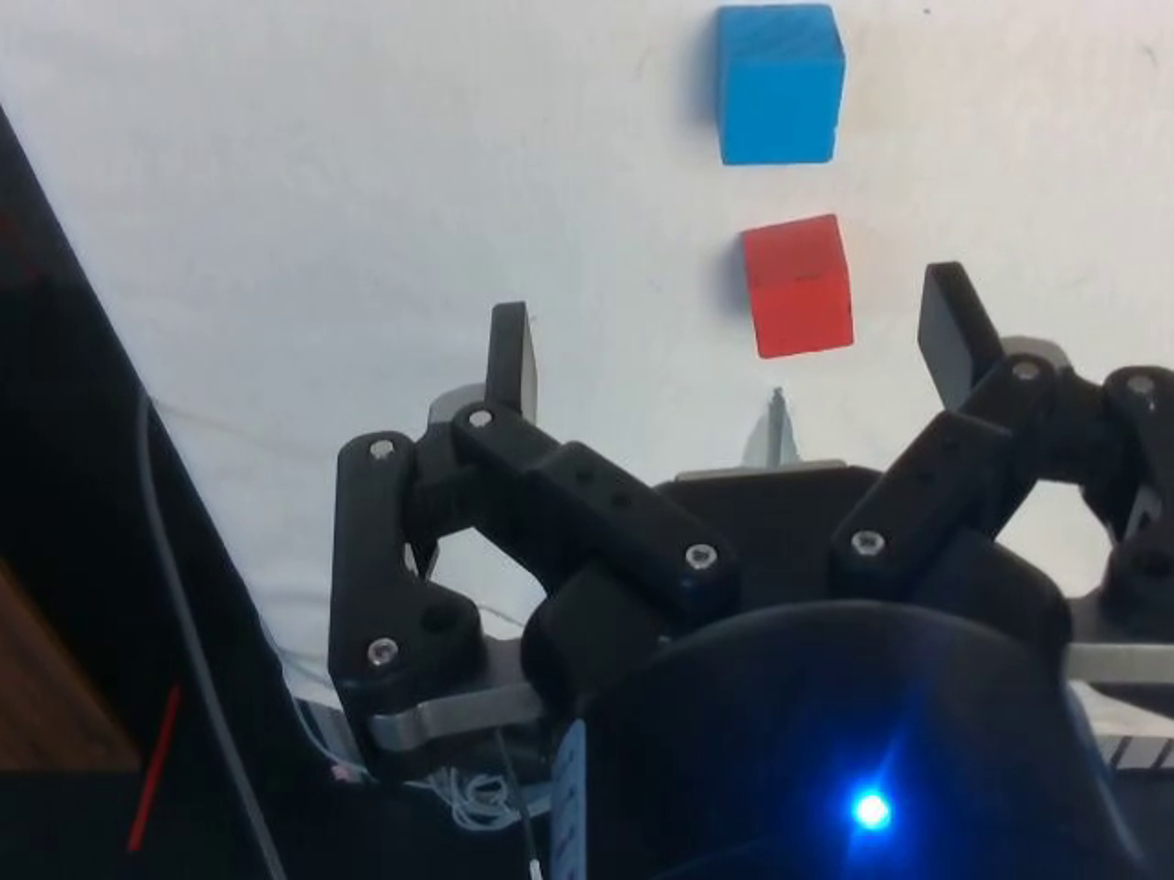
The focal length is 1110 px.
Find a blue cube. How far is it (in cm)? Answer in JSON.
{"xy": [780, 83], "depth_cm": 46.9}
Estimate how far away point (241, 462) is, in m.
0.726
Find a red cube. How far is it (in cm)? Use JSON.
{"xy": [798, 286], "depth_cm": 54.8}
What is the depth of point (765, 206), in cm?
57.2
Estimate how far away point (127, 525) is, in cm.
131.7
